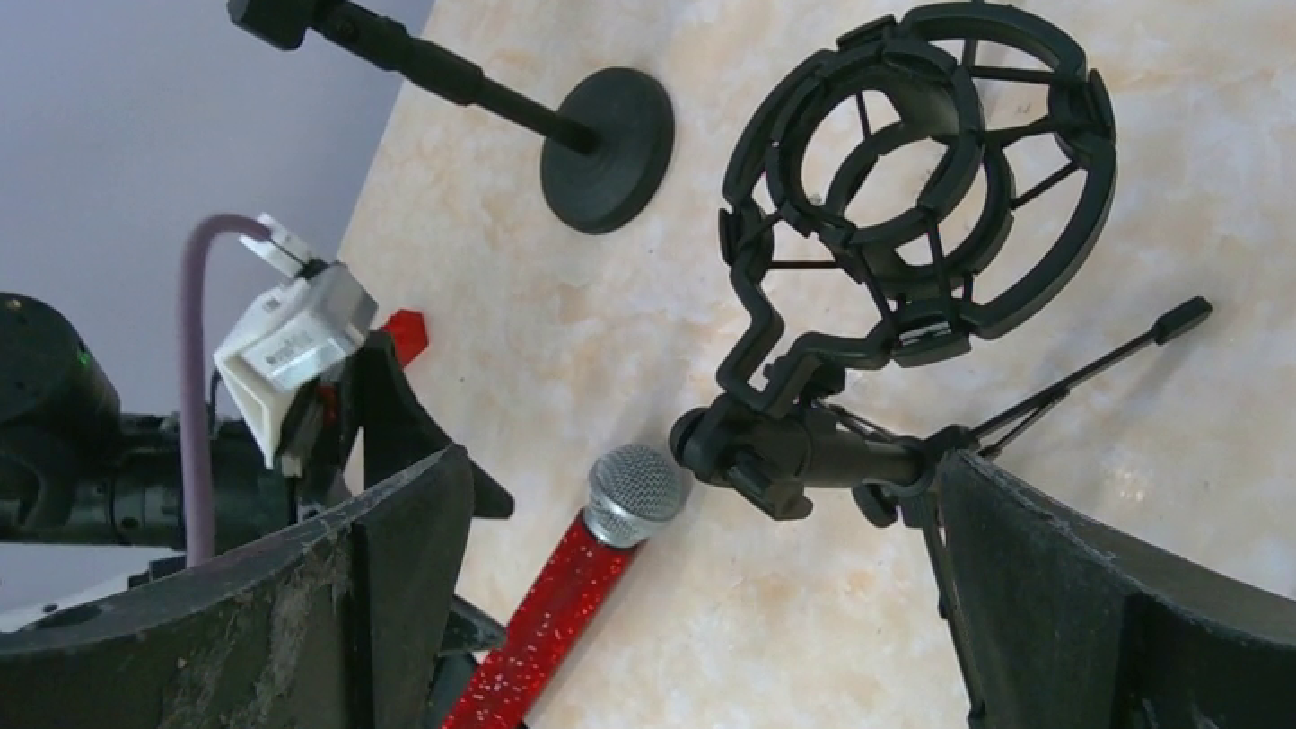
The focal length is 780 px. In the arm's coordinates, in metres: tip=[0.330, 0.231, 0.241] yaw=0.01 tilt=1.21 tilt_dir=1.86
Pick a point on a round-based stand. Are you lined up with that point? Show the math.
Round-based stand: pixel (600, 184)
Where the gripper would land, going straight down: (1024, 514)
Gap right in the image ≈ -0.234 m
Gap up in the image ≈ 0.211 m
Image right, in the arm's axes = (cos(yaw), sin(yaw)) = (cos(0.01), sin(0.01)) = (1.000, 0.010)
Image up, in the arm's axes = (-sin(yaw), cos(yaw)) = (-0.010, 1.000)
Move = gap right × image right + gap up × image up = -0.234 × (1.000, 0.010) + 0.211 × (-0.010, 1.000) = (-0.236, 0.209) m
Goal = tip + move = (0.330, 0.231) + (-0.236, 0.209) = (0.094, 0.440) m
Distance to move = √((-0.236)² + 0.209²) = 0.315 m
Lined up (within 0.02 m)? 0.315 ≥ 0.02, so no
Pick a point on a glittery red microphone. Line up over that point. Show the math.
Glittery red microphone: pixel (632, 478)
Where the gripper would land, going straight down: (1024, 514)
Gap right in the image ≈ -0.185 m
Gap up in the image ≈ 0.023 m
Image right, in the arm's axes = (cos(yaw), sin(yaw)) = (cos(0.01), sin(0.01)) = (1.000, 0.010)
Image up, in the arm's axes = (-sin(yaw), cos(yaw)) = (-0.010, 1.000)
Move = gap right × image right + gap up × image up = -0.185 × (1.000, 0.010) + 0.023 × (-0.010, 1.000) = (-0.185, 0.021) m
Goal = tip + move = (0.330, 0.231) + (-0.185, 0.021) = (0.145, 0.252) m
Distance to move = √((-0.185)² + 0.021²) = 0.186 m
Already lined up (within 0.02 m)? 0.186 ≥ 0.02, so no
